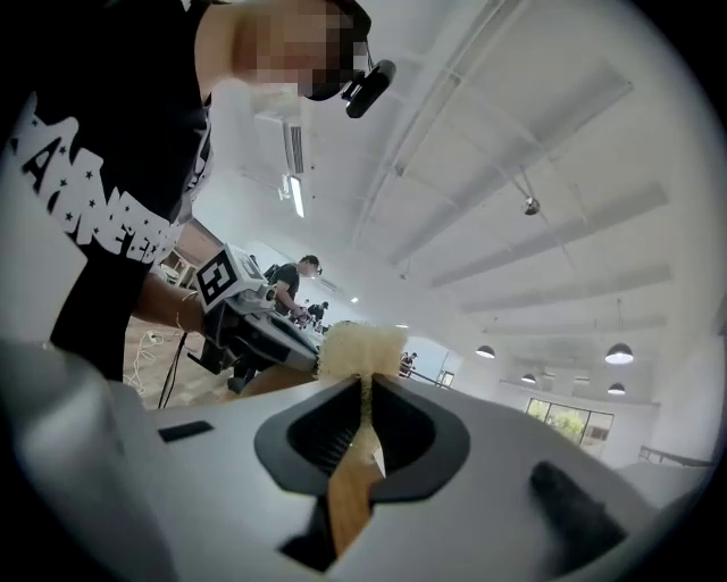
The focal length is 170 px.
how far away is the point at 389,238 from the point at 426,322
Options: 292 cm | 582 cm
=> 292 cm
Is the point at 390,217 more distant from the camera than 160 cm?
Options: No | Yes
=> Yes
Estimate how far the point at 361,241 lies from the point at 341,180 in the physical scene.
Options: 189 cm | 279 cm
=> 189 cm
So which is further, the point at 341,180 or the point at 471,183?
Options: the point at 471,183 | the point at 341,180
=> the point at 341,180
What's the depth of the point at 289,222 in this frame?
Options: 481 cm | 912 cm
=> 481 cm
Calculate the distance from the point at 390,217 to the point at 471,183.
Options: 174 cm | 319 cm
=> 174 cm
